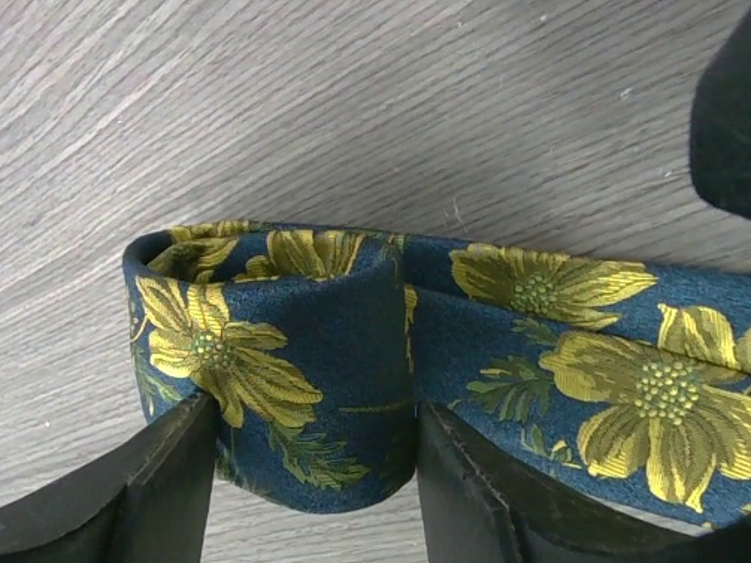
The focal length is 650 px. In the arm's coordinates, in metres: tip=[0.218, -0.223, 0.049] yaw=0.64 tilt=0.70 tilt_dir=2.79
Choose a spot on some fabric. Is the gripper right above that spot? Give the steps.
Fabric: pixel (708, 393)
Where the gripper would land: (313, 415)
Gap right in the picture ≈ 0.081 m
Gap up in the picture ≈ 0.010 m
Picture right, in the arm's axes = (cos(yaw), sin(yaw)) = (cos(0.64), sin(0.64)) = (0.802, 0.597)
Picture up, in the arm's axes = (-sin(yaw), cos(yaw)) = (-0.597, 0.802)
Move = gap right * picture right + gap up * picture up = 0.081 * (0.802, 0.597) + 0.010 * (-0.597, 0.802) = (0.059, 0.056) m
Goal = tip + move = (0.218, -0.223) + (0.059, 0.056) = (0.277, -0.167) m
Length of the move = sqrt(0.059^2 + 0.056^2) = 0.081 m
Lined up (within 0.02 m)? 0.081 >= 0.02, so no
